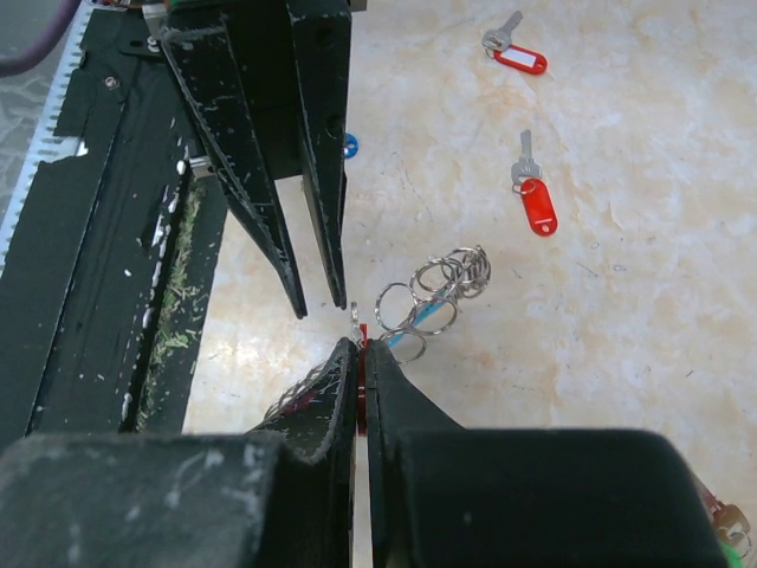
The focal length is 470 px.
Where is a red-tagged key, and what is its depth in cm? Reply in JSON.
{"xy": [539, 212], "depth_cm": 36.7}
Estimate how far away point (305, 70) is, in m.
0.165
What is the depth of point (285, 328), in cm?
34.1
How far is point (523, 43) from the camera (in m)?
0.415
